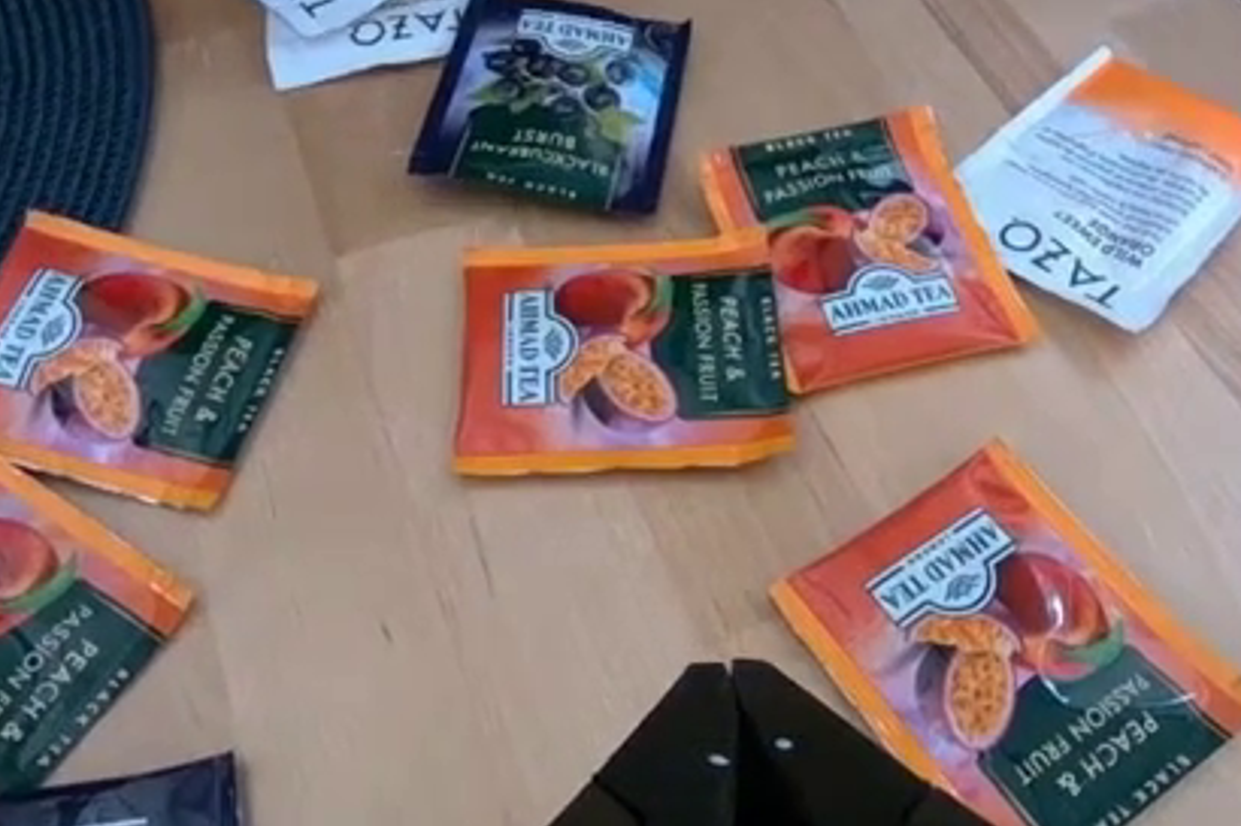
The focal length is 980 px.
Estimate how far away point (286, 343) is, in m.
0.24
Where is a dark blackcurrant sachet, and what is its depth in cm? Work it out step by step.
Location: (549, 119)
Edge pixels: (443, 76), (674, 123)
Size in the image = sqrt((674 - 443)^2 + (123 - 76)^2) = 236 px
Real size: about 6.5 cm
Distance from the camera = focal length * real size / size in the image = 980 * 6.5 / 236 = 27.0 cm
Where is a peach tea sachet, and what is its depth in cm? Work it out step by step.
Location: (1021, 670)
Edge pixels: (874, 527), (1155, 798)
Size in the image = sqrt((1155 - 874)^2 + (798 - 527)^2) = 390 px
Real size: about 7.4 cm
Distance from the camera = focal length * real size / size in the image = 980 * 7.4 / 390 = 18.6 cm
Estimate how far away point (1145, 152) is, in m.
0.25
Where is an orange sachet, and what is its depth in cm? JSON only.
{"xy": [894, 285], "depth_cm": 23.7}
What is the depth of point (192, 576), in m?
0.21
